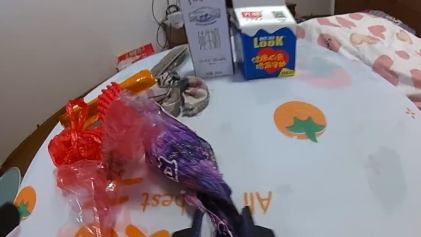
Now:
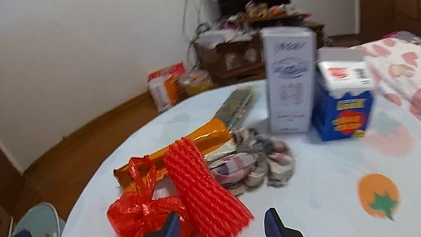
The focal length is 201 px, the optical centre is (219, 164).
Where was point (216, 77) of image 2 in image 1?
hidden
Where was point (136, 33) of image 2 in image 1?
[106, 18]
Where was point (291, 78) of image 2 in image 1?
[207, 24]
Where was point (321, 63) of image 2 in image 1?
[236, 9]
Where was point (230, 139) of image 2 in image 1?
[156, 83]
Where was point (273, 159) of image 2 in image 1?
[188, 94]
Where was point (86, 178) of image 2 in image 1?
hidden
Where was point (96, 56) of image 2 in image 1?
[67, 42]
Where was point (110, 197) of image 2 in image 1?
hidden
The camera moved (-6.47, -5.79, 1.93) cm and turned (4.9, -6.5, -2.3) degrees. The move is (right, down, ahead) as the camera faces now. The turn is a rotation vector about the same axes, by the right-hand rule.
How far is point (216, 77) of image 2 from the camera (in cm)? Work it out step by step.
In image 1: hidden, so can't triangulate
Depth ≈ 169.3 cm
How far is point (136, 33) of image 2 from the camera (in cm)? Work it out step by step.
In image 1: (106, 18)
Lens distortion: too large to triangulate
Depth ≈ 143.1 cm
